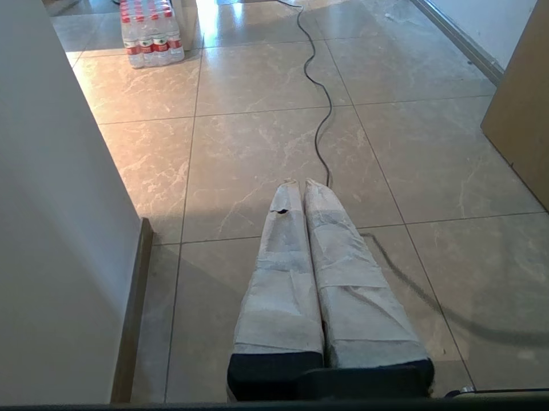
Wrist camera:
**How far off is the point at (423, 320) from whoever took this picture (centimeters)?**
The camera is 82.0 cm from the point at (423, 320).

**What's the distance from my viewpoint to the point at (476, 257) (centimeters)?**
Approximately 93.4 cm.

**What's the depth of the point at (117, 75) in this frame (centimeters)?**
167.8 cm, roughly.

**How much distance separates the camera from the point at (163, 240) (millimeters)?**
It's 996 mm away.

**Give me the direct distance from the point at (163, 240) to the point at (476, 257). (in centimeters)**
Looks like 80.5 cm.

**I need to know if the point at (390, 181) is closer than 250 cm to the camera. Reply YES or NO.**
YES

